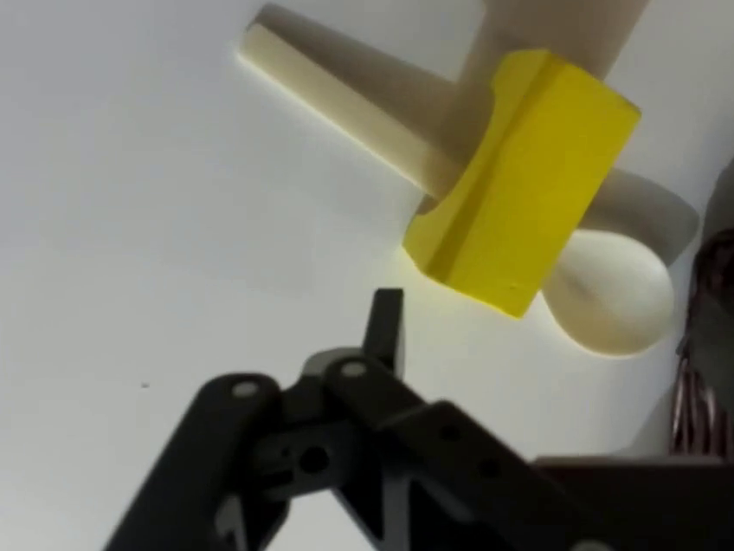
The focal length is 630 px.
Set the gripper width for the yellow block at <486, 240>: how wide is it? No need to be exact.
Around 3 cm.
